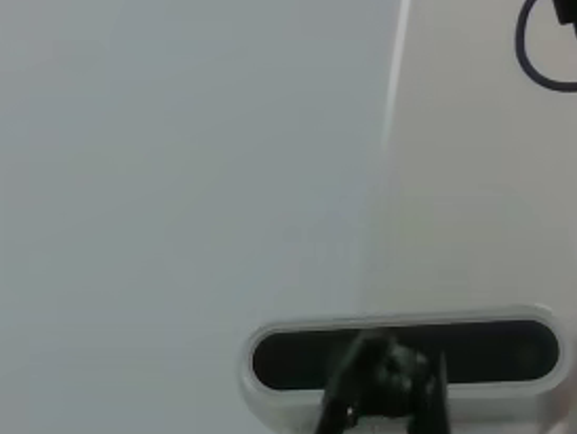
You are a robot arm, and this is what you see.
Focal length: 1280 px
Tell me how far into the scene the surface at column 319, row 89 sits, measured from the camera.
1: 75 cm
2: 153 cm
1

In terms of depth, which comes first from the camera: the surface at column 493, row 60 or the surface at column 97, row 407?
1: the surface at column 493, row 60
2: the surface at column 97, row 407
2

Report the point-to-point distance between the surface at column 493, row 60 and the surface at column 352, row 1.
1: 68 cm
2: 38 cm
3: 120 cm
3

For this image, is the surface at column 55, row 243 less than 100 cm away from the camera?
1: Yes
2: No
1

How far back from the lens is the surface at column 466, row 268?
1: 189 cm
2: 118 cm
1

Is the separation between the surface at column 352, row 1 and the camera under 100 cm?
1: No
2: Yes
2

